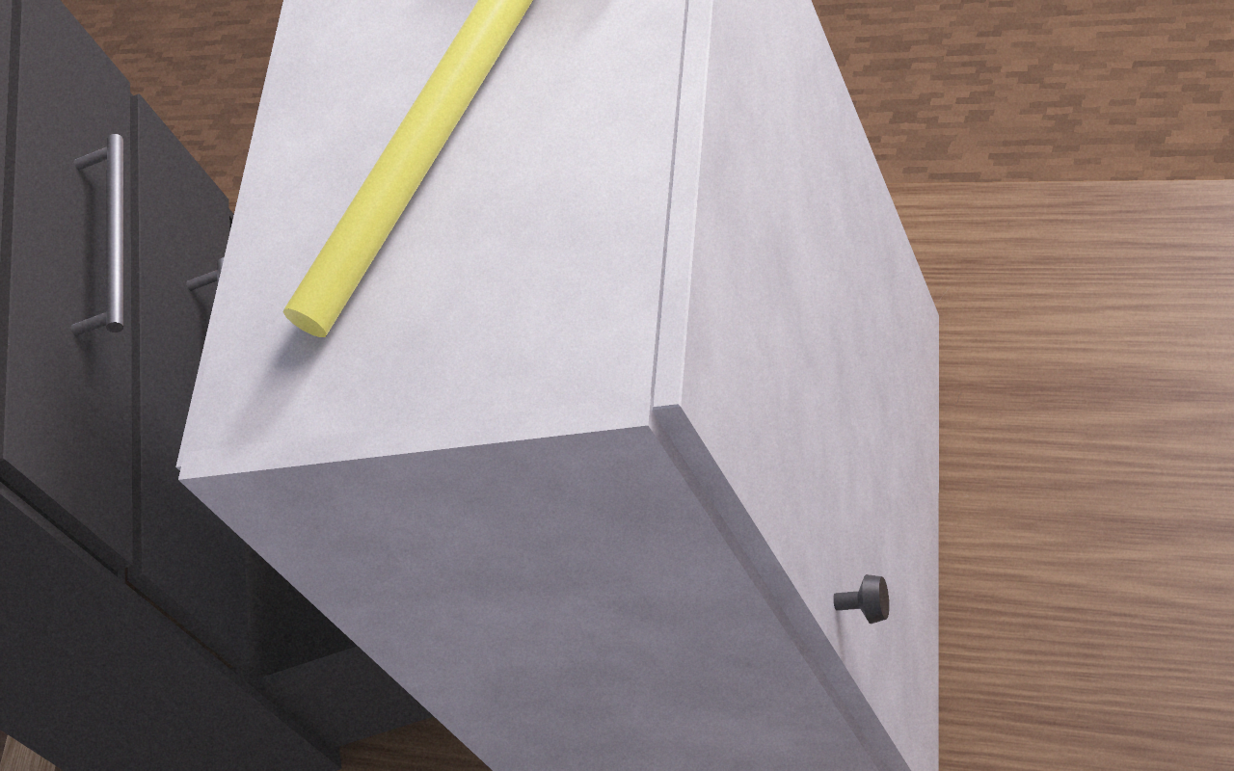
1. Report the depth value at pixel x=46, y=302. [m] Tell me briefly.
Roughly 1.27 m from the viewpoint.
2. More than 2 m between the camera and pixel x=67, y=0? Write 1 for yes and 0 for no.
1
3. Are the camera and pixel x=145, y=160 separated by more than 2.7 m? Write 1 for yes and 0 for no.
0
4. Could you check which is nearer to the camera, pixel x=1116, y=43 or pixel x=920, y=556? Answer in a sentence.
Pixel x=920, y=556 is closest.
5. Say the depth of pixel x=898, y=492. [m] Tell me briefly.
Somewhere near 1.32 m.
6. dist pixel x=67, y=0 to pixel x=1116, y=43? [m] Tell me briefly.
Looks like 1.97 m.
